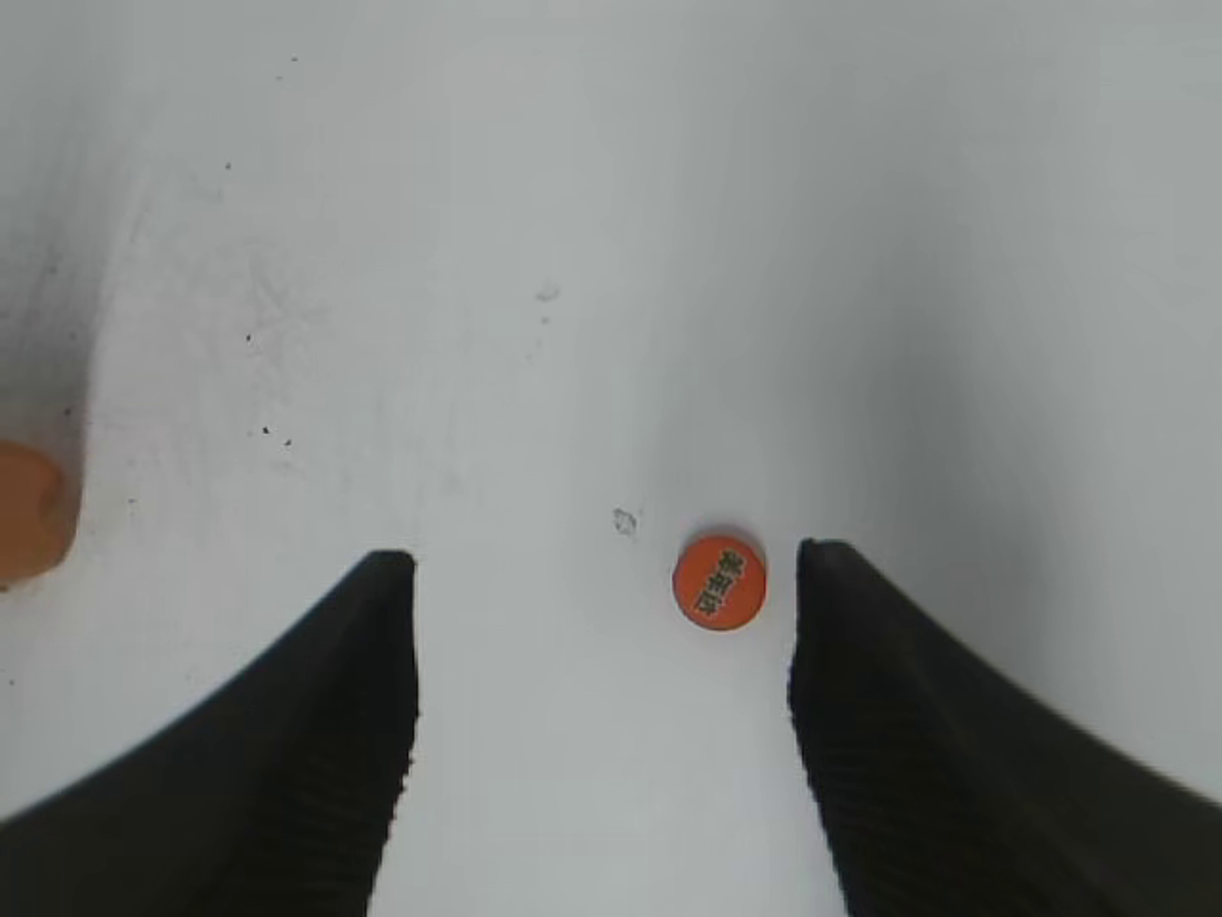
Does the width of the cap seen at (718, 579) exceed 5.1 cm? no
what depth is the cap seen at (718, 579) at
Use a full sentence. The camera depth at the cap seen at (718, 579) is 28.5 cm.
